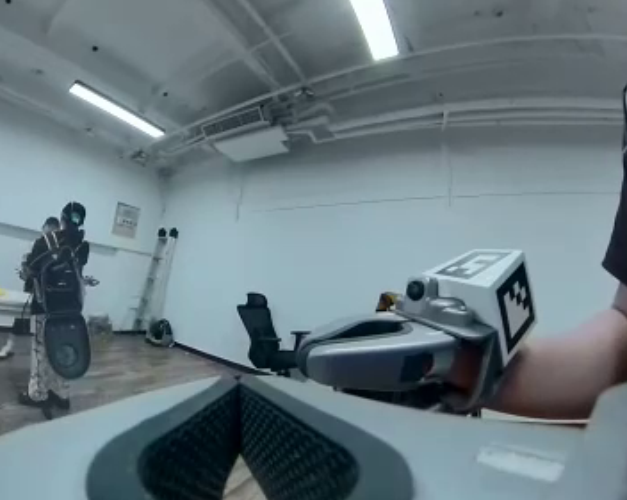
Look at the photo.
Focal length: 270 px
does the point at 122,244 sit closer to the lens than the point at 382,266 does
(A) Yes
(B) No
B
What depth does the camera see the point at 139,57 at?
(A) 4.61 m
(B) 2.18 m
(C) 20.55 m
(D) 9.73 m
B
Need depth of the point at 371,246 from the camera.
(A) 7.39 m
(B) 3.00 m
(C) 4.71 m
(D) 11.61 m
B
